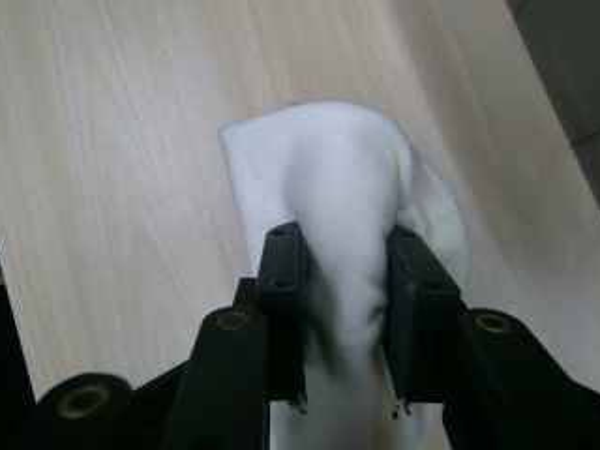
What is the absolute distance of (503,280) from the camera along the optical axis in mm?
168

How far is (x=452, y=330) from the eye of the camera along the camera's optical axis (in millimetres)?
71

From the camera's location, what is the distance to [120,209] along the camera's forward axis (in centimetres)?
18.6

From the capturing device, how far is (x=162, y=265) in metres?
0.182

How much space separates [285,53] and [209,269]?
10.2 centimetres

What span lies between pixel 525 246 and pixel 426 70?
85 millimetres

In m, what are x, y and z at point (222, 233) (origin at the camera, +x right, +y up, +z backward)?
(-0.034, -0.004, -0.180)

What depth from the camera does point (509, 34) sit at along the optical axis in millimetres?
171

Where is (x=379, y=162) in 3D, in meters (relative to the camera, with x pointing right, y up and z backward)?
(0.018, 0.014, -0.094)

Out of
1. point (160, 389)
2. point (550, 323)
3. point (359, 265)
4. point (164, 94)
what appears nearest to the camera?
point (160, 389)

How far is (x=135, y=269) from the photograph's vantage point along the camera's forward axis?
18.3 centimetres

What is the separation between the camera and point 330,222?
0.297ft

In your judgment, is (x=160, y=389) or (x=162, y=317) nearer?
(x=160, y=389)

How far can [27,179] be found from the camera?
19.1 centimetres

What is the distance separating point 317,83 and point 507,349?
0.478 feet

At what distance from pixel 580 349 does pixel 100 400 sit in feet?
0.593

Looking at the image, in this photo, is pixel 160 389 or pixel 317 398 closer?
pixel 160 389

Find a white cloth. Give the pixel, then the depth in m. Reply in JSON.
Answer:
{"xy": [325, 160], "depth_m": 0.094}
